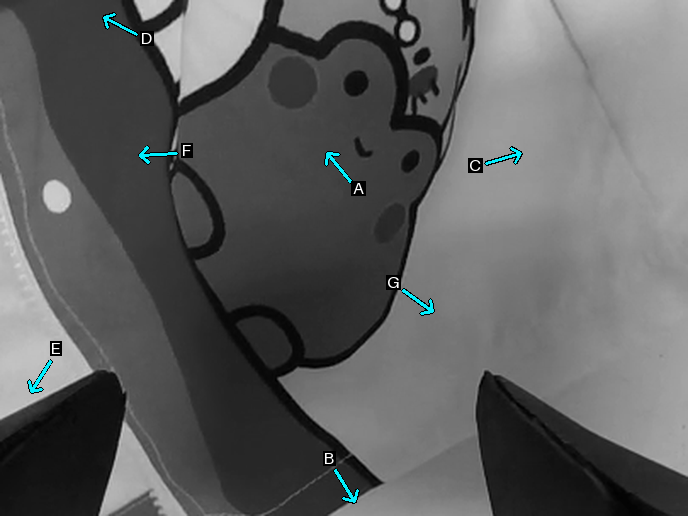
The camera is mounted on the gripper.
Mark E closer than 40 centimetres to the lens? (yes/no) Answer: yes
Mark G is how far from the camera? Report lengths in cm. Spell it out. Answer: twenty centimetres
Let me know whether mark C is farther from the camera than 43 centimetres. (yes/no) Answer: no
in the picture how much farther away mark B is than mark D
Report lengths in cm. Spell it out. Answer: four centimetres
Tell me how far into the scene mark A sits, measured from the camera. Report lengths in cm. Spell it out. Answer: seventeen centimetres
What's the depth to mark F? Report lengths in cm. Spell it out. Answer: nineteen centimetres
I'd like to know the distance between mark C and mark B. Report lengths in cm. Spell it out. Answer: twelve centimetres
